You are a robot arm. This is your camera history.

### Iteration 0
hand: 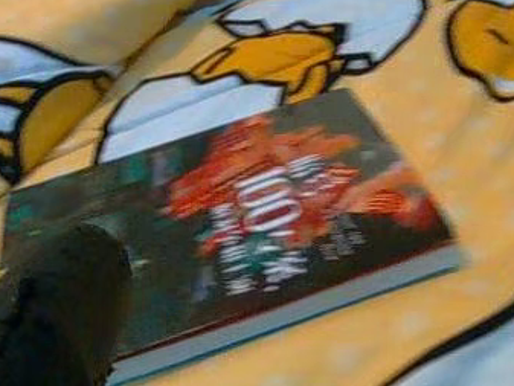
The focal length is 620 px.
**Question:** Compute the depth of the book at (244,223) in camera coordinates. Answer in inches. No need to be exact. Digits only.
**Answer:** 11

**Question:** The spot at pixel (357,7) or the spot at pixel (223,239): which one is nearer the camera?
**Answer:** spot at pixel (223,239)

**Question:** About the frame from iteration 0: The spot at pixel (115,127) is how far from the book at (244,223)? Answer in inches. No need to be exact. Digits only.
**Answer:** 5

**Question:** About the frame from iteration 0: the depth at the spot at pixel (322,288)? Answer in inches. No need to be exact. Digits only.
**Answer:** 10


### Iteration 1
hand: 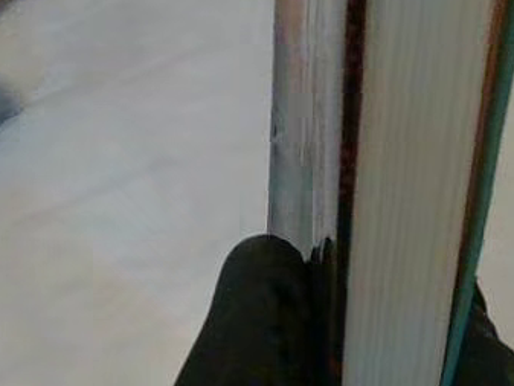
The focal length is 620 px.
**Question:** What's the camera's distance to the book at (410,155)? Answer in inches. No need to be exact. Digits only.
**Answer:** 2


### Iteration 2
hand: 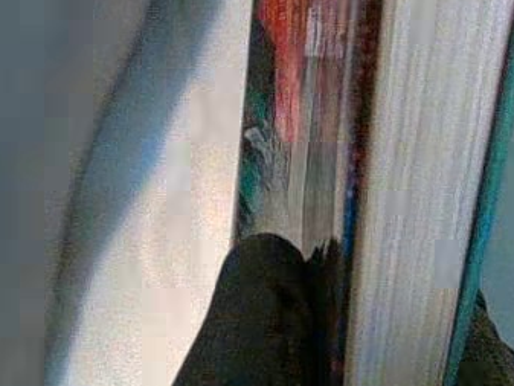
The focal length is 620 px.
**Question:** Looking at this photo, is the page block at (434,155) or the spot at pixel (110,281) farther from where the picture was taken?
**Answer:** spot at pixel (110,281)

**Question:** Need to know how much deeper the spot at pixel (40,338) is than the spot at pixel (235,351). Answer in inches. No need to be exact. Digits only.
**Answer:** 7

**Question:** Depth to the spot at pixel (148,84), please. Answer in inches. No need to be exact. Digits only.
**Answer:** 11

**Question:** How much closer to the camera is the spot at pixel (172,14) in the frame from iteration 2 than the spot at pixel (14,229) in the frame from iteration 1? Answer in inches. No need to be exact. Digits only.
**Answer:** 3

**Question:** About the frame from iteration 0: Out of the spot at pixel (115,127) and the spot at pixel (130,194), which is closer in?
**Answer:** spot at pixel (130,194)

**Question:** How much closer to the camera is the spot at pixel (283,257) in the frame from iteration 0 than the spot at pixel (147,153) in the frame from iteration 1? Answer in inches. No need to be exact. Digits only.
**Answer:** 5

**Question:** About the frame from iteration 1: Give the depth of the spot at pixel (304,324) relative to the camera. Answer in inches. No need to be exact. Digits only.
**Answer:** 3

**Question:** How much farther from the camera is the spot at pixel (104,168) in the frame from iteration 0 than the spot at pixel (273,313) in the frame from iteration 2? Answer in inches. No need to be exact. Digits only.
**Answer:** 11

